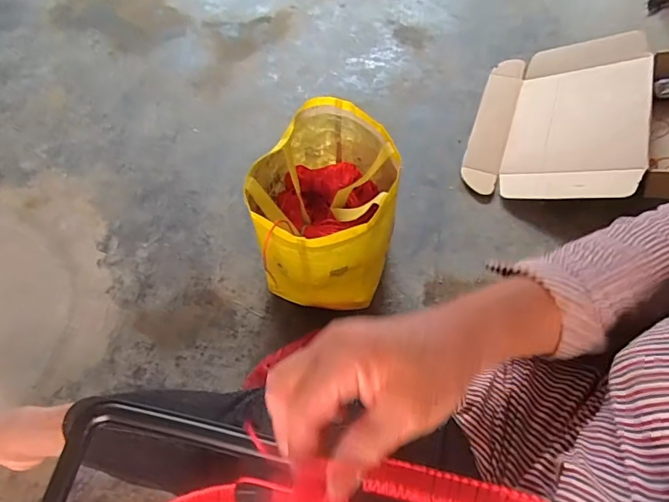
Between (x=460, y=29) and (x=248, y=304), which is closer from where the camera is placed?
(x=248, y=304)

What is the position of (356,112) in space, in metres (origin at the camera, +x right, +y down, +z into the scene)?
(0.035, -0.220, 0.731)

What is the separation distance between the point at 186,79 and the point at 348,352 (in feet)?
3.612

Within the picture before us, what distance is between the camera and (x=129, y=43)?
123.9cm

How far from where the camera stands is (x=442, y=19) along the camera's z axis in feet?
4.011

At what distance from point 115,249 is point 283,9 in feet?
2.781

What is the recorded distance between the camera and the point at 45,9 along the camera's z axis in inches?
53.71

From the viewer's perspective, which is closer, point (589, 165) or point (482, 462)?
point (482, 462)

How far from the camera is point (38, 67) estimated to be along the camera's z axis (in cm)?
125.3

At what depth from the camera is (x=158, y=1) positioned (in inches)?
53.16

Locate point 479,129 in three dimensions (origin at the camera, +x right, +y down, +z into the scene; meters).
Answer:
(0.324, -0.272, 1.032)

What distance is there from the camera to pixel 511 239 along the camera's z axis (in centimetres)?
87.7

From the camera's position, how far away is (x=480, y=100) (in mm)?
1090

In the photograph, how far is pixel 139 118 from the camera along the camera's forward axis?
3.543 ft

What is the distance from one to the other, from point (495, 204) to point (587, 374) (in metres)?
0.626

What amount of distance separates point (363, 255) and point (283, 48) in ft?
2.600

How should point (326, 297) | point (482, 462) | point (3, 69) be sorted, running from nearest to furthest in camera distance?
1. point (482, 462)
2. point (326, 297)
3. point (3, 69)

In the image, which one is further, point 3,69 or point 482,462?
point 3,69

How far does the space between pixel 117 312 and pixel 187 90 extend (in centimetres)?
60.5

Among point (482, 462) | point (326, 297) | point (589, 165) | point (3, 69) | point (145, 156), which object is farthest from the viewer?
point (3, 69)

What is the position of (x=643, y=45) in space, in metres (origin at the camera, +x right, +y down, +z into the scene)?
(0.638, -0.424, 0.950)

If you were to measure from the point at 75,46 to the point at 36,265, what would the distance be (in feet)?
2.357

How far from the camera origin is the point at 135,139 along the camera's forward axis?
104.9 centimetres
